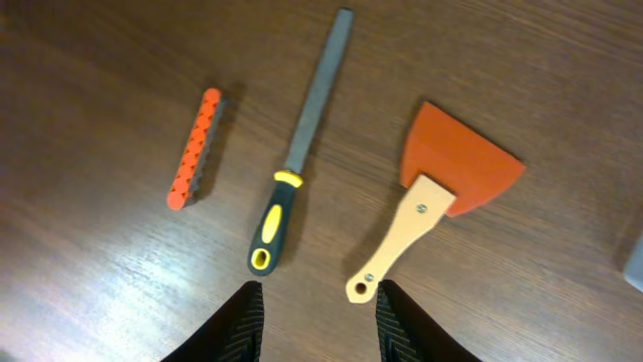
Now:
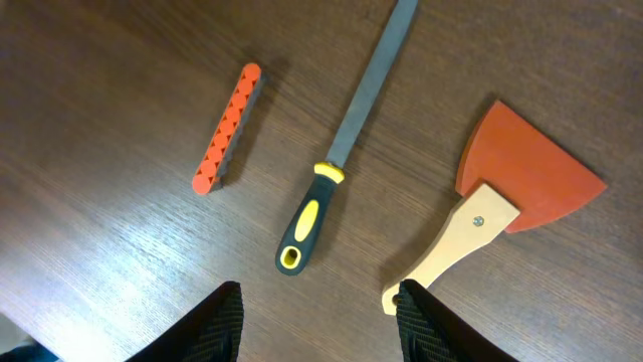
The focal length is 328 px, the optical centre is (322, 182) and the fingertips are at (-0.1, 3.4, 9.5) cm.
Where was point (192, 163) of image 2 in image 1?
[167, 183]
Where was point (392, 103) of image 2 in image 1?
[337, 112]
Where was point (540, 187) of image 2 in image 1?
[470, 173]
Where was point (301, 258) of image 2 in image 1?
[271, 259]
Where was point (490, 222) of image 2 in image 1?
[431, 208]
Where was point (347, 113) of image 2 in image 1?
[298, 124]
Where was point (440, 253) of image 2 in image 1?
[392, 242]
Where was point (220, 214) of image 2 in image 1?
[196, 227]
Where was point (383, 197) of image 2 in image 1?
[339, 196]
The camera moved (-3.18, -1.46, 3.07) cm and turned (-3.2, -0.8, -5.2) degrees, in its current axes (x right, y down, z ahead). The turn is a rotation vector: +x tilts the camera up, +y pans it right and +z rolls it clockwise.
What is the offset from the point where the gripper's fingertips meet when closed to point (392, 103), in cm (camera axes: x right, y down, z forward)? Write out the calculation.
In image 1: (337, 112)
Lens distortion: small
Without the rotation = (337, 112) rotated by (3.2, 0.8, 5.2) degrees = (349, 94)
Parallax in x = 349 - 392 = -43 px
Pixels from centre = 349 - 322 = 27 px
Depth = (focal length * move right - pixels from centre * move ahead) / parallax = (328 * (-3.18) - 27 * 3.07) / (-43) = (-1043.04 - 82.89) / (-43) = -1125.93 / (-43) = 26.2 cm
Right of the camera = (x - centre x) * depth / focal length = (392 - 322) * 26.2 / 328 = 5.6 cm
Down from the camera = (y - centre y) * depth / focal length = (103 - 182) * 26.2 / 328 = -6.3 cm
From the fingertips = (right, down, depth) - fingertips = (5.6, -6.3, 26.2) - (-0.1, 3.4, 9.5) = (5.7, -9.7, 16.7) cm
Would closing now pinch that exact spot? no
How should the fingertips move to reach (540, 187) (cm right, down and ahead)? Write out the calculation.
In image 1: (470, 173)
Lens distortion: small
Without the rotation = (470, 173) rotated by (3.2, 0.8, 5.2) degrees = (477, 168)
Parallax in x = 477 - 540 = -63 px
Pixels from centre = 477 - 322 = 155 px
Depth = (focal length * move right - pixels from centre * move ahead) / parallax = (328 * (-3.18) - 155 * 3.07) / (-63) = (-1043.04 - 475.85) / (-63) = -1518.89 / (-63) = 24.1 cm
Right of the camera ~ 16.2 cm
Down from the camera ~ 0.4 cm
From the fingertips = (right, down, depth) - fingertips = (16.2, 0.4, 24.1) - (-0.1, 3.4, 9.5) = (16.3, -3.0, 14.6) cm
Would closing now pinch that exact spot? no
